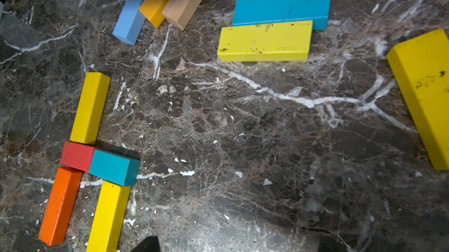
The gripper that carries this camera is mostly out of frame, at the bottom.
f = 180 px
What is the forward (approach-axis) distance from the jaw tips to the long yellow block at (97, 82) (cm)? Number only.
17.8
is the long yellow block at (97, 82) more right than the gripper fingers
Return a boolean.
False
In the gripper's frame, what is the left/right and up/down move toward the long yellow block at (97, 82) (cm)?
left by 18.8, up by 5.3
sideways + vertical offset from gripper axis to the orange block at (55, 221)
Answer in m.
left by 0.233, down by 0.094
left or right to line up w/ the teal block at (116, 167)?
left
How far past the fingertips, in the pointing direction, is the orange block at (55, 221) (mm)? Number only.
94
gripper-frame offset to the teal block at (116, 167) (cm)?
left by 14.1, down by 2.5, forward by 10.6
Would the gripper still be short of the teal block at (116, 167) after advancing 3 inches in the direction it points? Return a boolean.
True
